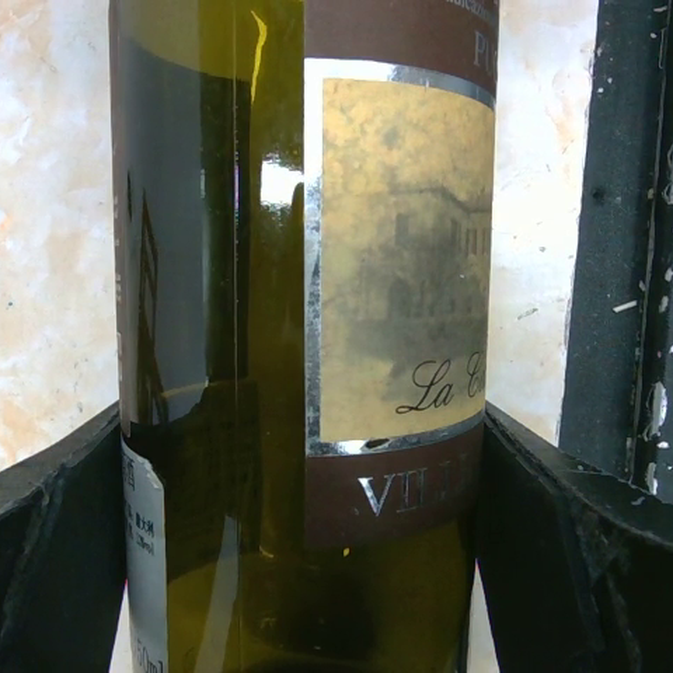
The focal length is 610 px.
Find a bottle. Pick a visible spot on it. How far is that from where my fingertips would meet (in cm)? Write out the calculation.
Where the fingertips would meet: at (305, 415), depth ≈ 14.9 cm
Bottle: at (302, 115), depth ≈ 8.7 cm
Ahead = object depth − fingertip depth = 8.7 − 14.9 = -6.2 cm
Right of the fingertips ≈ 0.0 cm
Down from the fingertips ≈ -5.1 cm
Straight-line distance = √(ahead² + right² + down²) = √((-6.2)² + 0.0² + (-5.1)²) = 8.0 cm
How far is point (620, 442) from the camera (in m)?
0.163
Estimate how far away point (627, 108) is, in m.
0.175
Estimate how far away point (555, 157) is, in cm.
17.3
